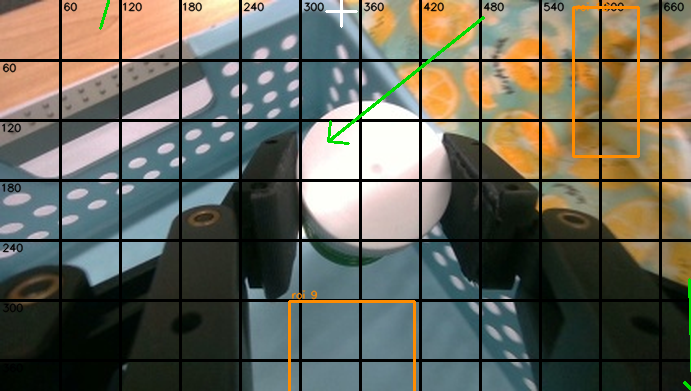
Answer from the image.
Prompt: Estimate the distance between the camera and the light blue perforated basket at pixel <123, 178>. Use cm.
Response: 17.4 centimeters

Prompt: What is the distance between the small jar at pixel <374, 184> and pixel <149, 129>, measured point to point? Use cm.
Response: 12.3 centimeters

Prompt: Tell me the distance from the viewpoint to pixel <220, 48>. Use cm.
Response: 14.4 centimeters

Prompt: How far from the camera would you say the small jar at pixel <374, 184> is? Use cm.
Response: 8.3 centimeters

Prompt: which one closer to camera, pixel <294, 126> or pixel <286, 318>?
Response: pixel <286, 318>

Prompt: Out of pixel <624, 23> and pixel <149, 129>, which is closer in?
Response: pixel <149, 129>

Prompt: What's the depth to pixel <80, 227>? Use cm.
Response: 18.1 centimeters

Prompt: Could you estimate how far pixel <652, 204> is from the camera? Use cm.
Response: 18.2 centimeters

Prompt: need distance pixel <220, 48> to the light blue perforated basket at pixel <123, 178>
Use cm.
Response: 8.4 centimeters

